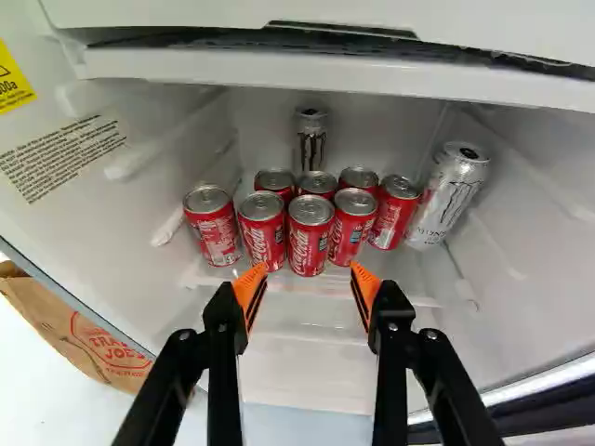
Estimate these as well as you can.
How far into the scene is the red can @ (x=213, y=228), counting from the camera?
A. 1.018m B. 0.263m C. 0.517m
B
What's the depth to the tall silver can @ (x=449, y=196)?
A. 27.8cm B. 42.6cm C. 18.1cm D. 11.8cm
A
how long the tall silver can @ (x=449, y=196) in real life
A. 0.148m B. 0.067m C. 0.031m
A
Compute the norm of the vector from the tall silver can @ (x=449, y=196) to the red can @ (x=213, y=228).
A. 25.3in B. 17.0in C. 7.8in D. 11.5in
D
